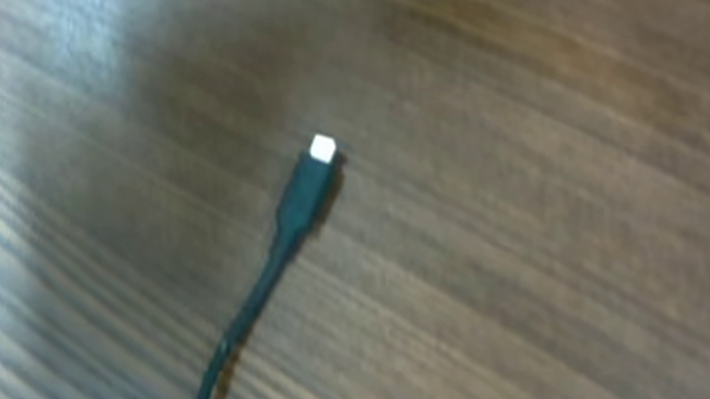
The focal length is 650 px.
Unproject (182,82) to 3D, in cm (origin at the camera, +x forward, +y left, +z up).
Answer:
(22.4, 6.1, 4.1)

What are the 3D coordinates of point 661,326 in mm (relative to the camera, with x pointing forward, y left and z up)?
(197, -85, -36)

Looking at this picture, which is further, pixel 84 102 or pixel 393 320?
pixel 84 102

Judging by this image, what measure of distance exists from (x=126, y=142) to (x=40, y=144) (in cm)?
3.4

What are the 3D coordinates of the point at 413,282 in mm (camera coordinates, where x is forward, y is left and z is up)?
(203, -17, -26)

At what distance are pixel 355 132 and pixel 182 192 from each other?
0.202 ft

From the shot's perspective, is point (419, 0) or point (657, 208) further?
point (419, 0)

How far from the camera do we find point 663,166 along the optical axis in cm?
20.8

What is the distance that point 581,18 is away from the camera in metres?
0.221

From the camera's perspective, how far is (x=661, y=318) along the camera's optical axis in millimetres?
197

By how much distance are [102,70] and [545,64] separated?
5.97 inches

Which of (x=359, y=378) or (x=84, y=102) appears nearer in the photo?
(x=359, y=378)

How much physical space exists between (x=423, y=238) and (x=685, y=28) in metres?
0.103

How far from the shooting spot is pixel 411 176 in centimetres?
21.1

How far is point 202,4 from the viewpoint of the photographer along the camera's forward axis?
0.231 meters

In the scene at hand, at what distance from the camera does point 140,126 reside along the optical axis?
0.221 metres

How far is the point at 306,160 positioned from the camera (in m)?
0.209

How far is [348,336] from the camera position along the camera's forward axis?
0.200 meters

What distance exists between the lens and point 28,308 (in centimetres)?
20.7

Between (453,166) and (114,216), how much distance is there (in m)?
0.114

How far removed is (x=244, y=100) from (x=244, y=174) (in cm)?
2.6
